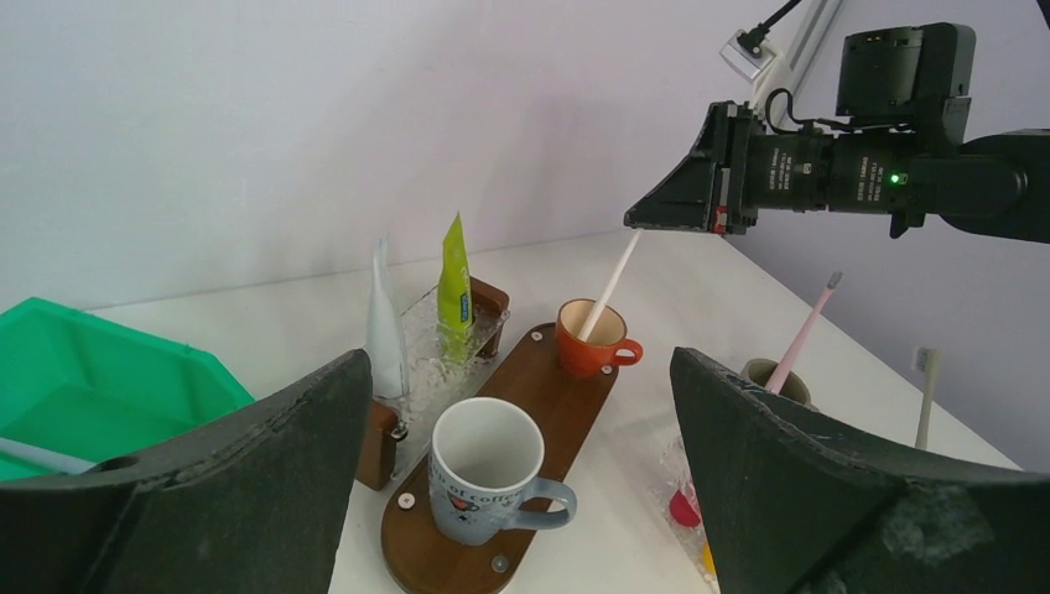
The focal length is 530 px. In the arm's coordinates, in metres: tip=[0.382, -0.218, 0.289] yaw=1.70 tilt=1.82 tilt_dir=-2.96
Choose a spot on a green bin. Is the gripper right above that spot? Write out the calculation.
Green bin: at (110, 389)
Going straight down, the gripper lands: below the picture
Gap right in the picture ≈ -0.274 m
Gap up in the picture ≈ 0.179 m
Picture right, in the arm's axes = (cos(yaw), sin(yaw)) = (cos(1.70), sin(1.70)) = (-0.129, 0.992)
Picture up, in the arm's axes = (-sin(yaw), cos(yaw)) = (-0.992, -0.129)
Move = gap right × picture right + gap up × picture up = -0.274 × (-0.129, 0.992) + 0.179 × (-0.992, -0.129) = (-0.142, -0.295) m
Goal = tip + move = (0.382, -0.218) + (-0.142, -0.295) = (0.240, -0.513) m
Distance to move = √((-0.142)² + (-0.295)²) = 0.327 m
Lined up (within 0.02 m)? 0.327 ≥ 0.02, so no
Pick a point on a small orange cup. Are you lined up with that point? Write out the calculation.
Small orange cup: at (588, 355)
Going straight down, the gripper lands: below the picture
Gap right in the picture ≈ 0.100 m
Gap up in the picture ≈ 0.243 m
Picture right, in the arm's axes = (cos(yaw), sin(yaw)) = (cos(1.70), sin(1.70)) = (-0.129, 0.992)
Picture up, in the arm's axes = (-sin(yaw), cos(yaw)) = (-0.992, -0.129)
Move = gap right × picture right + gap up × picture up = 0.100 × (-0.129, 0.992) + 0.243 × (-0.992, -0.129) = (-0.254, 0.068) m
Goal = tip + move = (0.382, -0.218) + (-0.254, 0.068) = (0.128, -0.150) m
Distance to move = √((-0.254)² + 0.068²) = 0.263 m
Lined up (within 0.02 m)? 0.263 ≥ 0.02, so no
